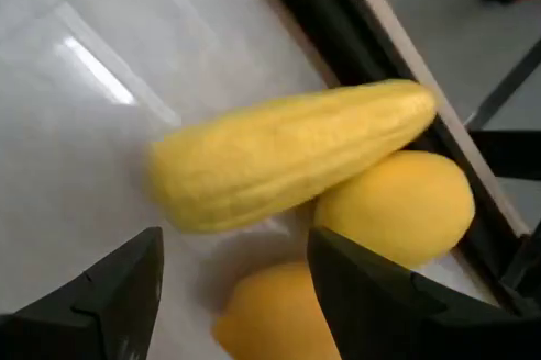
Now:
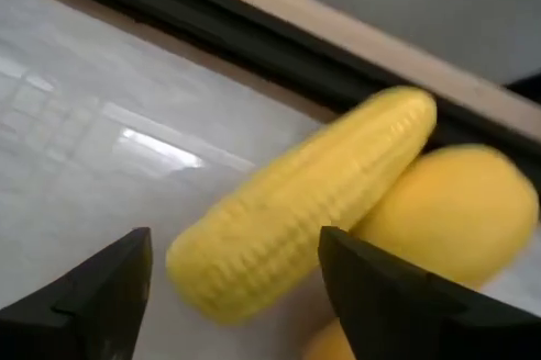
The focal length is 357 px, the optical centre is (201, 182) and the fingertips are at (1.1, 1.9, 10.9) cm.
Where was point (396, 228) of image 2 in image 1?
[364, 201]
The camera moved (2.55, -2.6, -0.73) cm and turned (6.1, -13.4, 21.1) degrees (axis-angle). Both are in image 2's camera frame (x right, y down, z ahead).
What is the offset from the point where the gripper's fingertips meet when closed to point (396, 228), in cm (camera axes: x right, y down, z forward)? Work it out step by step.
Match in image 1: (364, 201)
Lens distortion: small
Without the rotation = (364, 201) rotated by (-6.1, 13.4, -21.1) degrees = (481, 158)
Disparity in x = 481 − 396 = 85 px
Pixels from centre = 481 − 201 = 280 px
Depth = (focal length × move right − pixels from centre × move ahead) / disparity = (357 × 2.55 − 280 × (-0.73)) / 85 = (910.35 − (-204.4)) / 85 = 1114.75 / 85 = 13.1 cm
Right of the camera = (x − centre x) × depth / focal length = (396 − 201) × 13.1 / 357 = 7.2 cm
Down from the camera = (y − centre y) × depth / focal length = (228 − 182) × 13.1 / 357 = 1.7 cm
Offset = (right, down, depth) − fingertips = (7.2, 1.7, 13.1) − (1.1, 1.9, 10.9) = (6.1, -0.2, 2.2) cm
Between the fingers? no
